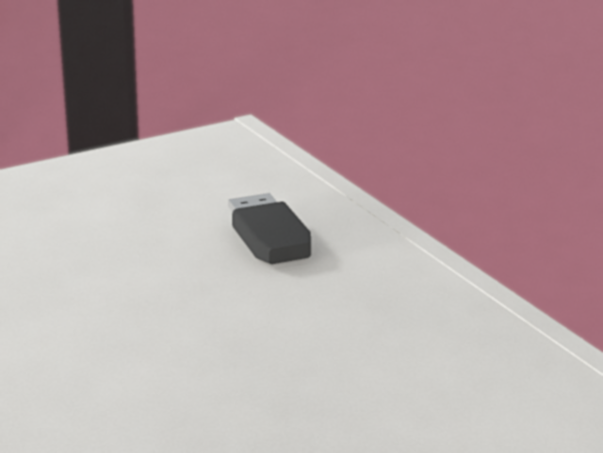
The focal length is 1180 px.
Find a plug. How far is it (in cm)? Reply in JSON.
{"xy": [270, 228], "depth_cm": 35.1}
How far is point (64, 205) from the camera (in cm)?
37.7
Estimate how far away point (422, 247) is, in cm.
35.7
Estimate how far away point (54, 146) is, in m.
3.117
